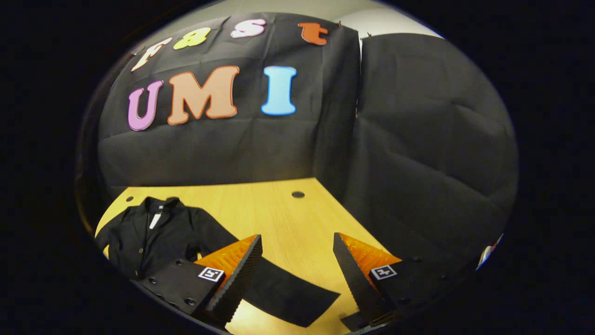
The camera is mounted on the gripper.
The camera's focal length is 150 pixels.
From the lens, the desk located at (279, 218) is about 44.7 centimetres away.
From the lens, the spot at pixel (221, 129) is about 60.0 centimetres away.
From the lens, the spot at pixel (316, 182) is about 72.4 centimetres away.
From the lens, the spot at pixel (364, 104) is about 73.4 centimetres away.
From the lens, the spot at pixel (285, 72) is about 57.0 centimetres away.
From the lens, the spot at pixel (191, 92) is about 47.0 centimetres away.
